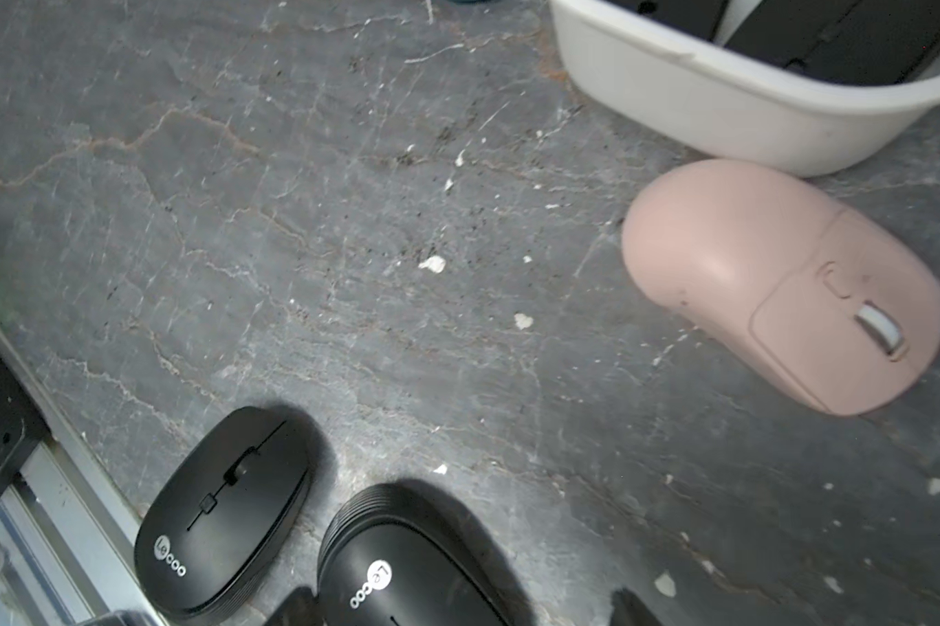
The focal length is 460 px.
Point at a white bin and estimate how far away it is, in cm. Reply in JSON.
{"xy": [719, 101], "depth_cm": 15.4}
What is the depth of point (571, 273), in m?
0.206
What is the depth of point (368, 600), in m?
0.174
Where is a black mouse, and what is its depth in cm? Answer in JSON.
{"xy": [219, 519], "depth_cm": 20.1}
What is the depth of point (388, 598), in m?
0.173
